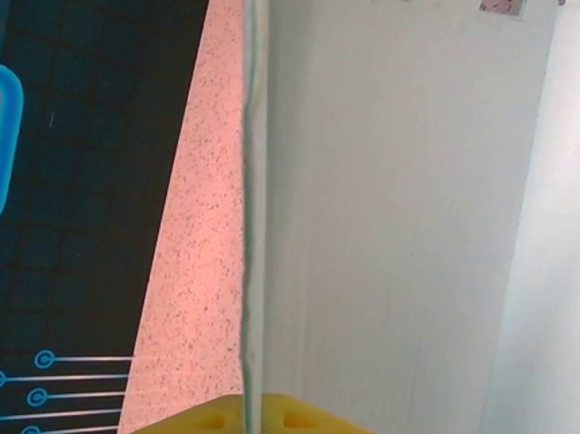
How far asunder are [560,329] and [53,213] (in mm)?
385

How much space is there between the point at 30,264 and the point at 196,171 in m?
0.163

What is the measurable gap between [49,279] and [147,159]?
0.454ft

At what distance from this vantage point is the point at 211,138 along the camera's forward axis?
0.450 m

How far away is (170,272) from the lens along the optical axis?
47.1 centimetres

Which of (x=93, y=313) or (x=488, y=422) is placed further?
(x=93, y=313)

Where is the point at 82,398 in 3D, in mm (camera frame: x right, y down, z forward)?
(-198, 173, 481)

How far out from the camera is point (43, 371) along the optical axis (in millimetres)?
453

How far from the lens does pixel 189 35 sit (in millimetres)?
482

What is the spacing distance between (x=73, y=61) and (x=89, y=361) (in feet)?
0.892

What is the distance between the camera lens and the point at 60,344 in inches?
18.01

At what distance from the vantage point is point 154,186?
0.487 metres

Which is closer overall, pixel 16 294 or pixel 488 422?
pixel 488 422

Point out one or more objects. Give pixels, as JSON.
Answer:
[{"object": "paper box", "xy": [409, 247]}]

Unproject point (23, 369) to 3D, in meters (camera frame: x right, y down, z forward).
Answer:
(-0.235, 0.135, 0.441)

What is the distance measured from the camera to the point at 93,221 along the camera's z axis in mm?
457

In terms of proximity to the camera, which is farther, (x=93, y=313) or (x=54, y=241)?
(x=93, y=313)

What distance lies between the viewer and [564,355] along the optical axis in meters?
0.199
